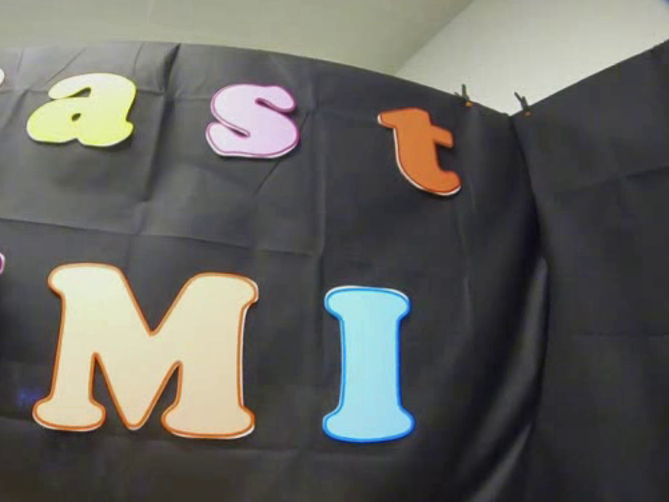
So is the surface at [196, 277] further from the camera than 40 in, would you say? no
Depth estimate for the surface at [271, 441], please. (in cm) The surface at [271, 441] lies at roughly 63.5 cm from the camera.
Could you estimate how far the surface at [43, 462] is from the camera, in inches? The range from the camera to the surface at [43, 462] is 18.6 in.
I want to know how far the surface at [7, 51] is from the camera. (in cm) The range from the camera to the surface at [7, 51] is 79.4 cm.
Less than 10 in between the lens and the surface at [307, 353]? no
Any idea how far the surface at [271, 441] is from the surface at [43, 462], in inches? The distance from the surface at [271, 441] to the surface at [43, 462] is 15.2 in.
